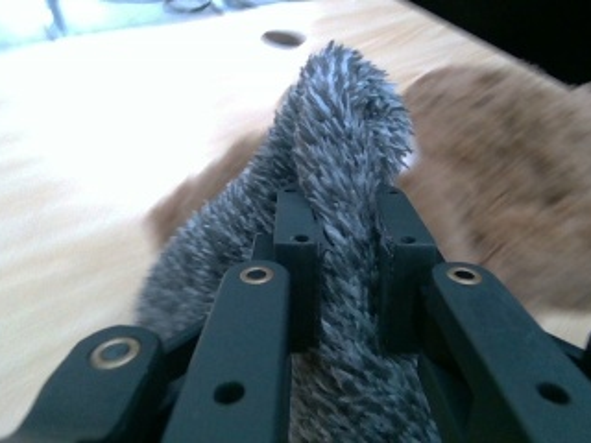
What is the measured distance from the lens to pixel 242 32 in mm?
472

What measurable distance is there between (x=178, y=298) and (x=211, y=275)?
0.016 meters

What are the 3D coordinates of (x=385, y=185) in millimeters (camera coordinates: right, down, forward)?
(24, -10, 106)

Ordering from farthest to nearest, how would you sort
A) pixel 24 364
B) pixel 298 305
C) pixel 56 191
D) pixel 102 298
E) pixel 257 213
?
1. pixel 56 191
2. pixel 102 298
3. pixel 24 364
4. pixel 257 213
5. pixel 298 305

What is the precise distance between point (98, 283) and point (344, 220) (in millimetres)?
193

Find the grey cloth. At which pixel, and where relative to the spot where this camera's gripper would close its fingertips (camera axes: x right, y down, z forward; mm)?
(340,185), offset (2, -4, -9)

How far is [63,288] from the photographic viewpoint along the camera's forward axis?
0.759 feet

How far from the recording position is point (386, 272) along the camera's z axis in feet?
0.278

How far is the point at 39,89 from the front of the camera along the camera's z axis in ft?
1.168

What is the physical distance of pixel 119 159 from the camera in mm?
307

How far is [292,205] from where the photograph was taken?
100 millimetres

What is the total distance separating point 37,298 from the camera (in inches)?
8.93

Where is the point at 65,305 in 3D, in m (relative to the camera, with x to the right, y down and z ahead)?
(-0.127, 0.046, 0.225)

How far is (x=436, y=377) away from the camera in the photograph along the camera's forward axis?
70mm

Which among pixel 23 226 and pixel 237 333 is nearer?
pixel 237 333

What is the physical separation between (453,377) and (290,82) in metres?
0.380

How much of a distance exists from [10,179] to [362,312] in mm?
292

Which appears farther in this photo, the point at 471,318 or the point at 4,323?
the point at 4,323
